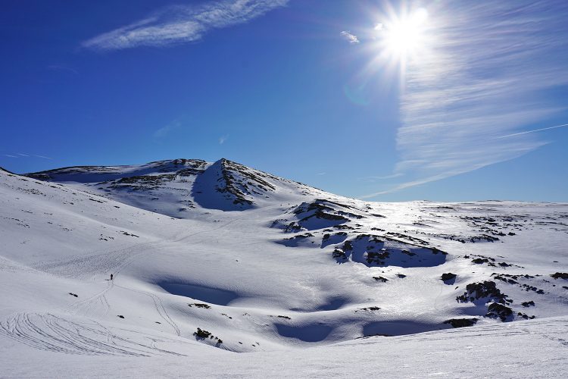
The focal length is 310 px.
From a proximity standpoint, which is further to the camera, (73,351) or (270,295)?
(270,295)

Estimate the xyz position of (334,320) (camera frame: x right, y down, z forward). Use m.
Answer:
(4.43, 11.48, 27.44)

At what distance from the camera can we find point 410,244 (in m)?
48.1

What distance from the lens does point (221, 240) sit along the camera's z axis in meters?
53.3

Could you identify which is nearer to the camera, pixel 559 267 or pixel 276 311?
pixel 276 311

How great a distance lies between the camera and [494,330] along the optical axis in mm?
12281

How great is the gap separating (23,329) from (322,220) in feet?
184

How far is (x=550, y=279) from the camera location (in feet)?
99.6

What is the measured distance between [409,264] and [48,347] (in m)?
40.9

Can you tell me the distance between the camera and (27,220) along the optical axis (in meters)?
39.5

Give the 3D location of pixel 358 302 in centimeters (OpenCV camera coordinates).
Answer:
(761, 1147, 3183)

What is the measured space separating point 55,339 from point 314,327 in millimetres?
19258

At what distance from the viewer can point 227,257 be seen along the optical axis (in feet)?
141

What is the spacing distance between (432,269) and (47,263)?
4358 cm

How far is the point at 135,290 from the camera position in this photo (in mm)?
26750

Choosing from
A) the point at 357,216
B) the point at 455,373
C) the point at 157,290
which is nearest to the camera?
the point at 455,373

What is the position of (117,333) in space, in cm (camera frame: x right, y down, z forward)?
(-783, 676, 1463)

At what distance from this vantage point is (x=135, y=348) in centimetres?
1292

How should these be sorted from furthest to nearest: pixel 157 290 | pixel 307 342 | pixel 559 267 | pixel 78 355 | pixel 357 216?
1. pixel 357 216
2. pixel 559 267
3. pixel 157 290
4. pixel 307 342
5. pixel 78 355

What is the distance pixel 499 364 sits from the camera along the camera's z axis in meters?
7.47

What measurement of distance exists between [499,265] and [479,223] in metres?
42.8

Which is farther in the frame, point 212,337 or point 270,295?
point 270,295

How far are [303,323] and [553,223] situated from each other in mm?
79573
